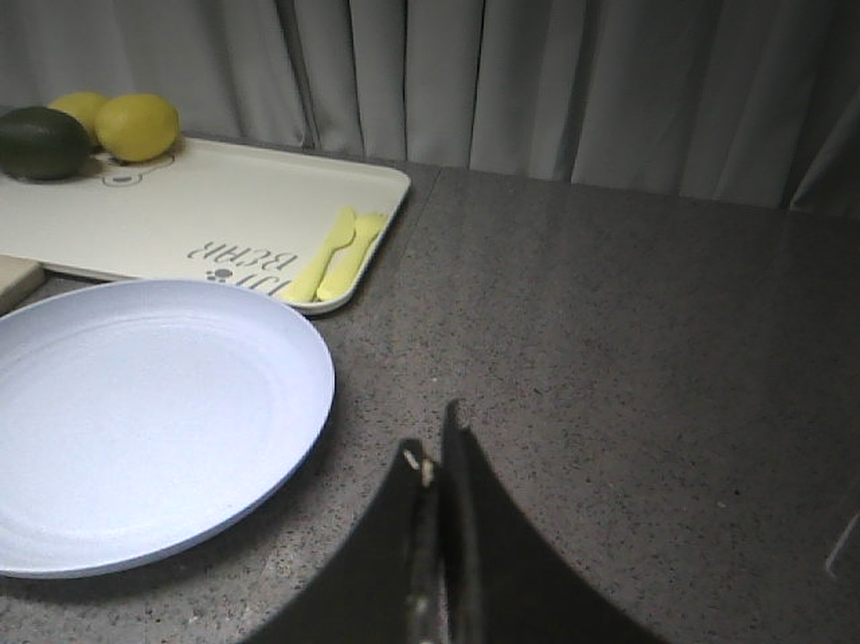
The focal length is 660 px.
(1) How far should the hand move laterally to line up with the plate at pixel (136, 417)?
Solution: 0.173 meters to the left
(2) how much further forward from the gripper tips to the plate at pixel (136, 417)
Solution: 0.241 meters
